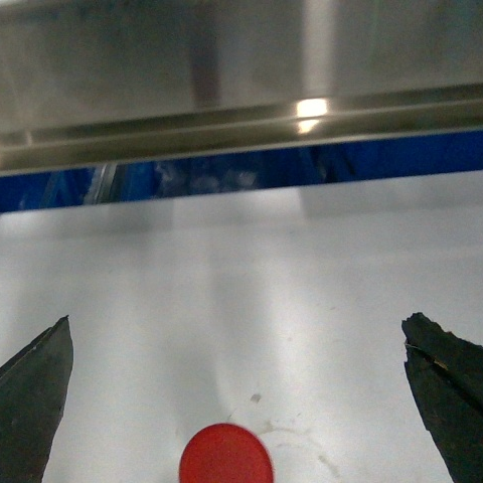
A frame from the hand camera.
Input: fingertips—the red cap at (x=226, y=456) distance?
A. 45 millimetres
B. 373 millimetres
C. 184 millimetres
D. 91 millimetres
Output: D
